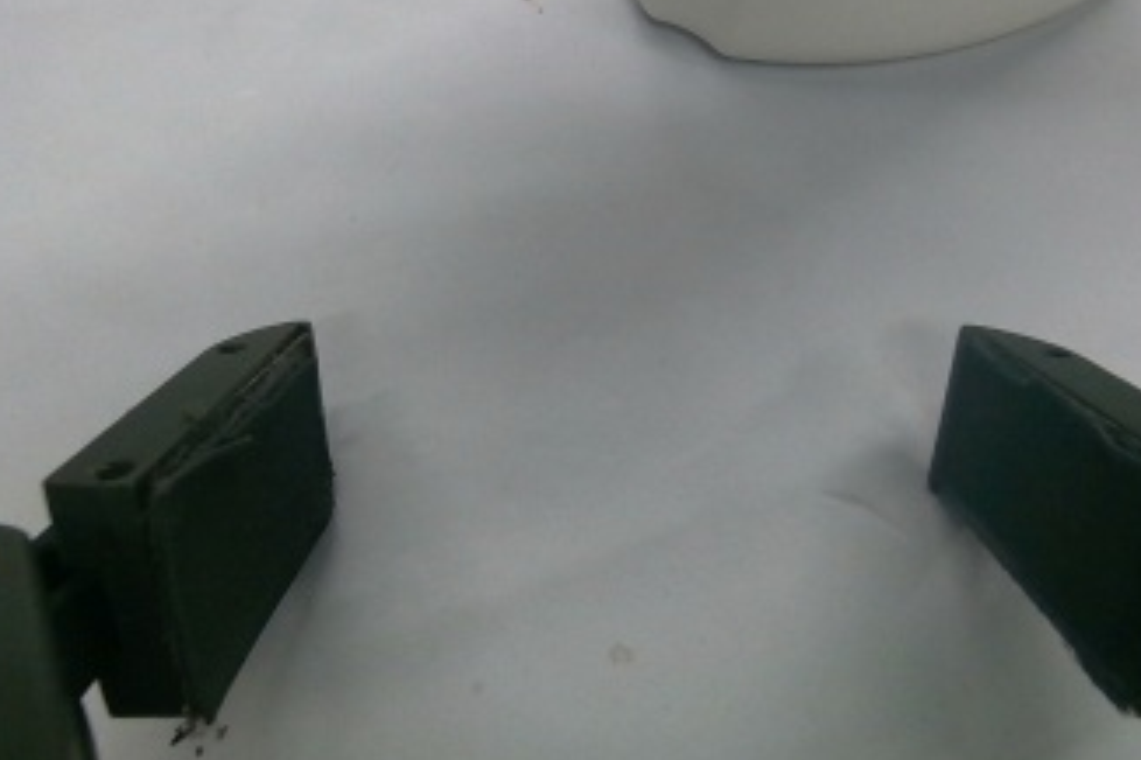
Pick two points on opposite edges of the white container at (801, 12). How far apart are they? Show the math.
True size ≈ 7.8 cm
Edge pixels: (645, 12), (1062, 12)
Size in the image = 1062 − 645 = 417 px
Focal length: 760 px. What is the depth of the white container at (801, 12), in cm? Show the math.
Depth = focal length × true size ÷ size in the image = 760 × 7.8 ÷ 417 = 14.2 cm
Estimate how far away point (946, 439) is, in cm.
9.3
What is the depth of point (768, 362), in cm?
11.1
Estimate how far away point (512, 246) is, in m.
0.12
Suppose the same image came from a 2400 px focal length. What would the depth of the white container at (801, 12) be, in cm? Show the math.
Depth = focal length × true size ÷ size in the image = 2400 × 7.8 ÷ 417 = 44.9 cm
